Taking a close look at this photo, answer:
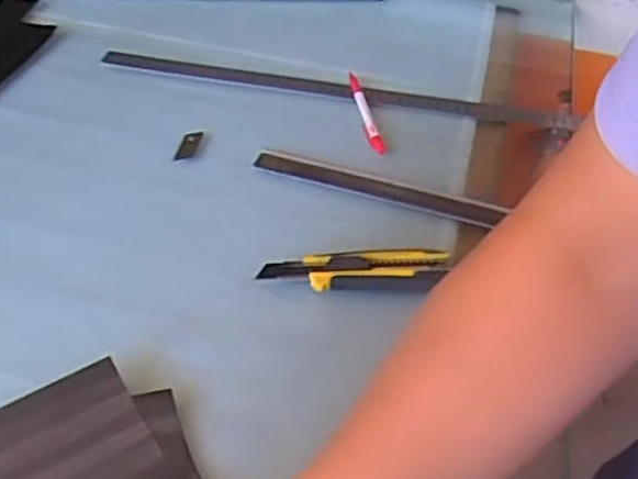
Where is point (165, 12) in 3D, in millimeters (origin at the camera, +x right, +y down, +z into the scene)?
(-198, -293, 989)

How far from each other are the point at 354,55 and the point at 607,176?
777 mm

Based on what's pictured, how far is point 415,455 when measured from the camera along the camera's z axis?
32.4 centimetres

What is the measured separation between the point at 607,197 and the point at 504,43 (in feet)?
2.47

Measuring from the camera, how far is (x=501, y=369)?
331 millimetres

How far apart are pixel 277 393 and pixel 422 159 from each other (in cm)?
29.0

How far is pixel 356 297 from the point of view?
1.898ft

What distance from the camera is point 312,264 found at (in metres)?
0.59

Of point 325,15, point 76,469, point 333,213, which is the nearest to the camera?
point 76,469

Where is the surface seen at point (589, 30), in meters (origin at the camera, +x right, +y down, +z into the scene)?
(0.366, -0.283, 1.025)

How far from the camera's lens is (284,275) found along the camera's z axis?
590mm

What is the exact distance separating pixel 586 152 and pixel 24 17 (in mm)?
771

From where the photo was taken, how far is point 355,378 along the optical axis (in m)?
0.54

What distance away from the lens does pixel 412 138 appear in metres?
0.74

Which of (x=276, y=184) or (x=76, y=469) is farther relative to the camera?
(x=276, y=184)

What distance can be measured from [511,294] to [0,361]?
0.38 meters

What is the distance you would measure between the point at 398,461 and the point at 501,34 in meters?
0.82

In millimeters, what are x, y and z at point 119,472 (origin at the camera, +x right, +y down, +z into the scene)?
(-123, 144, 472)

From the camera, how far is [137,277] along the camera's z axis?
603 millimetres

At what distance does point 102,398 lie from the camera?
0.50 meters

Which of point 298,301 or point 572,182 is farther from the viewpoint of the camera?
point 298,301

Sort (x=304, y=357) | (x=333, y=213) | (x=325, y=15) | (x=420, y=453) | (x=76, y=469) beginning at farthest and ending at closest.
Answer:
(x=325, y=15) > (x=333, y=213) > (x=304, y=357) > (x=76, y=469) > (x=420, y=453)

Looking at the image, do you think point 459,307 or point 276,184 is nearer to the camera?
point 459,307
